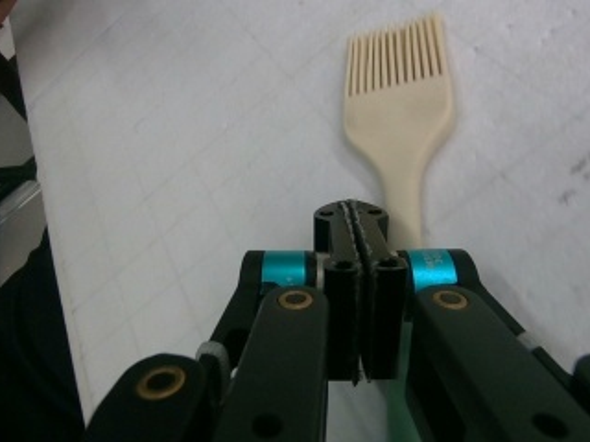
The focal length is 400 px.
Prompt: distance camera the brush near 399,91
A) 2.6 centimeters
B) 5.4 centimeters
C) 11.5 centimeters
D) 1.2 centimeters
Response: C)

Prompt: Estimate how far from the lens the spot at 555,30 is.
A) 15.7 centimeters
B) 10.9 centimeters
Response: B)

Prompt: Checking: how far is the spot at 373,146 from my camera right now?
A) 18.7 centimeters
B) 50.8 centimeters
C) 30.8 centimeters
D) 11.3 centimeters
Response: D)

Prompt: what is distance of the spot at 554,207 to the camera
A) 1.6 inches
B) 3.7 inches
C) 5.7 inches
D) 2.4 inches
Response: B)

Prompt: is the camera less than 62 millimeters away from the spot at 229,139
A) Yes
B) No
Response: B)

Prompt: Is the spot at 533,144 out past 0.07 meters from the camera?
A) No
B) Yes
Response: B)

